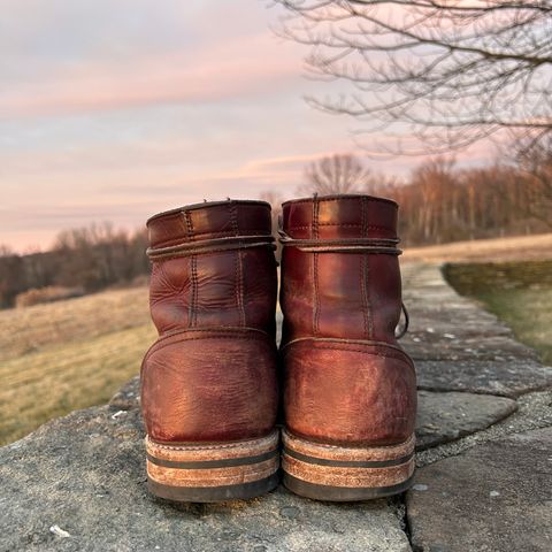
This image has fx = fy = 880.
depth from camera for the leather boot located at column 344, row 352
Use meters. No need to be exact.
0.53 m

